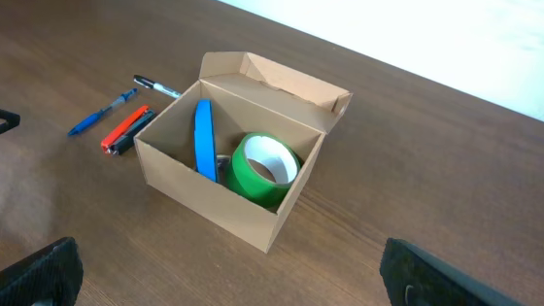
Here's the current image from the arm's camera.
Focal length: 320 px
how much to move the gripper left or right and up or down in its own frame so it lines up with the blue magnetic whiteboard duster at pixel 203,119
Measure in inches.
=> 1.7 inches to the left, 3.2 inches down.
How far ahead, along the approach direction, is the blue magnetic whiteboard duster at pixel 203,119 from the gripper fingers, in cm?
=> 31.8 centimeters.
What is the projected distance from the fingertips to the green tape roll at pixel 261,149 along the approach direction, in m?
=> 0.325 meters.
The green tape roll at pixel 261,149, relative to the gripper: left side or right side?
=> Right.
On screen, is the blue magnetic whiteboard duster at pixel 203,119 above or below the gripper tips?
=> Above.
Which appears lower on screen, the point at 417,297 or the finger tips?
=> The point at 417,297.
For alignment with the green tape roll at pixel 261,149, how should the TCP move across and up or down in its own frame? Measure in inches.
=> 1.4 inches to the right, 5.0 inches down.
